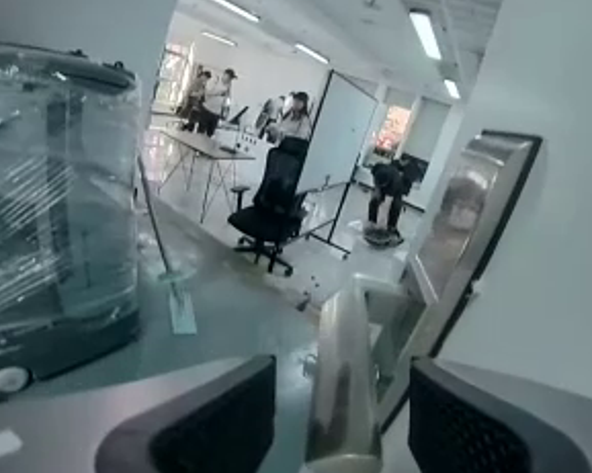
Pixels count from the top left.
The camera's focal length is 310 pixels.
Q1. Depth check: which is nearer the camera, the metal lock plate @ <486, 207> or point <263, 220>?
A1. The metal lock plate @ <486, 207>.

Q2. Find the depth of point <242, 244>.
A2. 9.4 ft.

Q3. distance camera point <459, 308>
A3. 0.5 ft.

Q4. From this vantage point, how far off is point <560, 70>?
A4. 0.3 ft.

Q5. Work out whether point <341, 248> or point <433, 125> is the more distant one.
A5. Point <433, 125>.

Q6. Camera distance of point <306, 64>?
A6. 12.8 ft.

